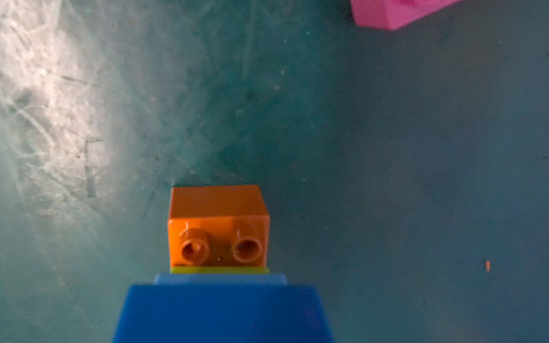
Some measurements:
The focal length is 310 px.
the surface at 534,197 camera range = 15.0 centimetres.
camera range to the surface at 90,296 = 11.4 centimetres.
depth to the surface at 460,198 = 14.0 centimetres.
